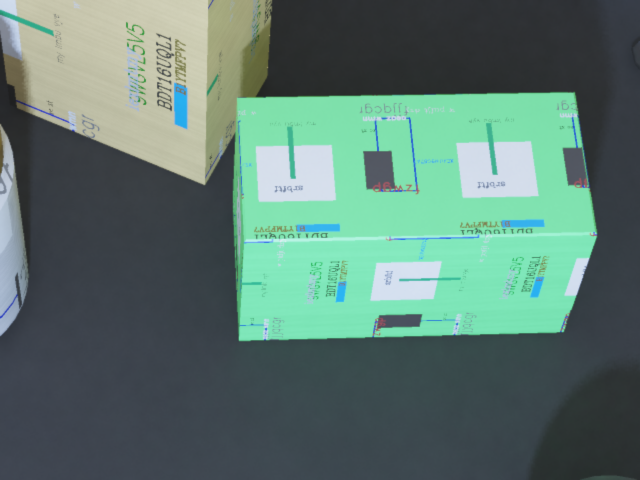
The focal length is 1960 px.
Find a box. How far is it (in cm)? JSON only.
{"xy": [409, 215], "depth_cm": 72.8}
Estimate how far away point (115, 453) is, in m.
0.755
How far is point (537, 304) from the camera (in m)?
0.773
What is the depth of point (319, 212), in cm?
72.6
